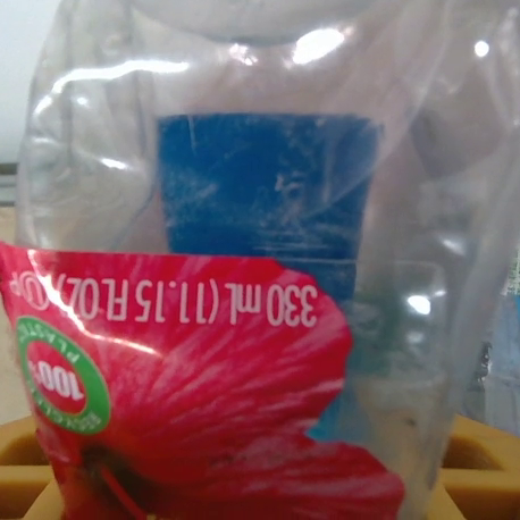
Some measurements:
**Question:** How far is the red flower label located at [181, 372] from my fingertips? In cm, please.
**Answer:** 6.3

